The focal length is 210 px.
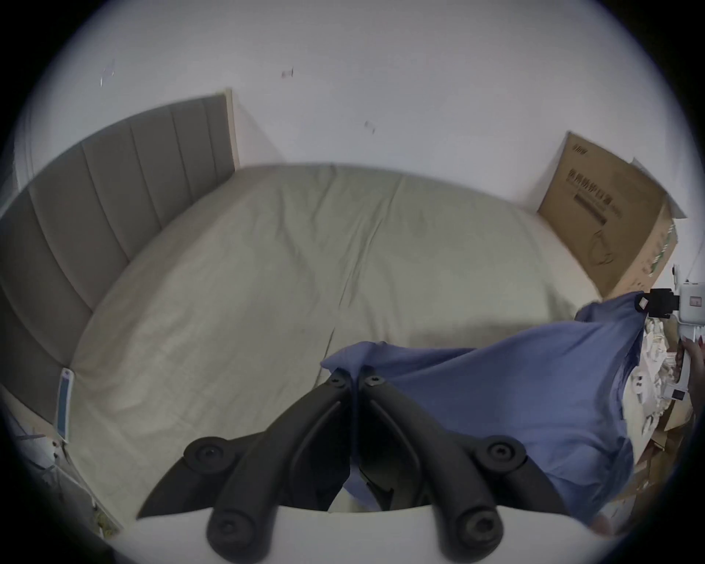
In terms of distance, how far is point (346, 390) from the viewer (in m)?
0.084

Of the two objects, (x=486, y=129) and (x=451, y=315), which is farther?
(x=486, y=129)

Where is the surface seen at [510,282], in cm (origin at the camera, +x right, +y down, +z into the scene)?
(34.2, 0.0, 37.0)

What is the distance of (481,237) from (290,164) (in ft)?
2.524

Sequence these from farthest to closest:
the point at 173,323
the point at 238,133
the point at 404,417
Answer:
the point at 238,133 > the point at 173,323 > the point at 404,417

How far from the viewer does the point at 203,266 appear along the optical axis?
340 millimetres

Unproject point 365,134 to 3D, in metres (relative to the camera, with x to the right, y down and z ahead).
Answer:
(0.049, -0.583, 0.689)

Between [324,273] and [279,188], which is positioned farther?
[279,188]

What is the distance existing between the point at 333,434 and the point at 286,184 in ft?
2.264

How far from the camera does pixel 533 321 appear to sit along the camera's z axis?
303 millimetres

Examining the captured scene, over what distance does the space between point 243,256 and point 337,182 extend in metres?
0.416

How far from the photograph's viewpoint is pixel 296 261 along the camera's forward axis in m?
0.360

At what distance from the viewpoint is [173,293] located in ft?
0.954

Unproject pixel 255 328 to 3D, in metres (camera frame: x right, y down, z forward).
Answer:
(-0.136, 0.063, 0.267)

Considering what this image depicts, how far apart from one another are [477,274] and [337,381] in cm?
39.0

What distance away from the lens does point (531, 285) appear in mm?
370

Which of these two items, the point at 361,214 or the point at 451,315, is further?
the point at 361,214

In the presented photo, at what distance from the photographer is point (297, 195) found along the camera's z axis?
1.791 feet

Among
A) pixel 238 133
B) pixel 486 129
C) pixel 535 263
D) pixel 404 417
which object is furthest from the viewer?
pixel 238 133

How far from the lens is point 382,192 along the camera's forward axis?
0.595 meters

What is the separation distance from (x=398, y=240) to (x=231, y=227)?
15.13 inches

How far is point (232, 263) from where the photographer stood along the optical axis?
34.9cm

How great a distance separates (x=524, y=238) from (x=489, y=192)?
375 millimetres
